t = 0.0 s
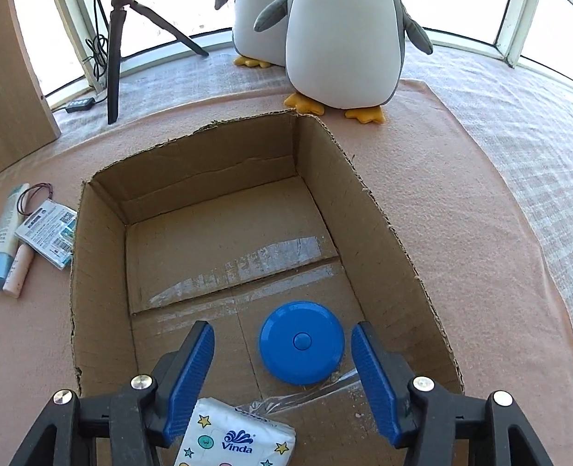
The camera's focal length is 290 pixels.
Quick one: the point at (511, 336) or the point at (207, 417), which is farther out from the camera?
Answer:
the point at (511, 336)
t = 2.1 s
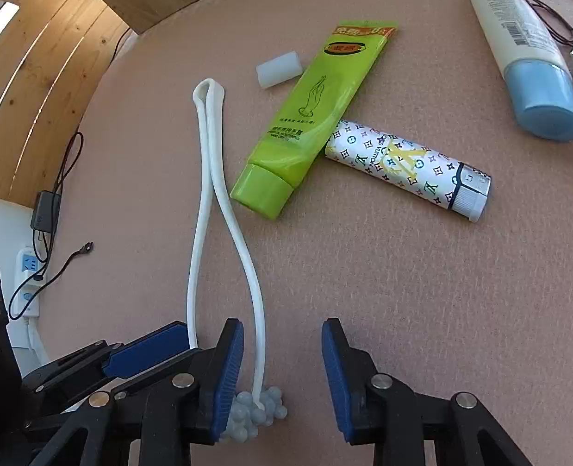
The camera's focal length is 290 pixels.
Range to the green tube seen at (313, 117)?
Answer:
13.7 cm
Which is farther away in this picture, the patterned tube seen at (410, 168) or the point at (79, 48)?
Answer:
the point at (79, 48)
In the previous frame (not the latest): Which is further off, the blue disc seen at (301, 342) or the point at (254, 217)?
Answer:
the point at (254, 217)
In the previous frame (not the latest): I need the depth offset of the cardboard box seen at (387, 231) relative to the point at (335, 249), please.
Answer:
-5.6 cm
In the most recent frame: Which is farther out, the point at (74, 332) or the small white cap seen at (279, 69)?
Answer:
the point at (74, 332)
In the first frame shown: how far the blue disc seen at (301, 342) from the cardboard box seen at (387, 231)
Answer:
7.7 cm
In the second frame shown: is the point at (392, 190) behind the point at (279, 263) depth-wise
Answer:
no
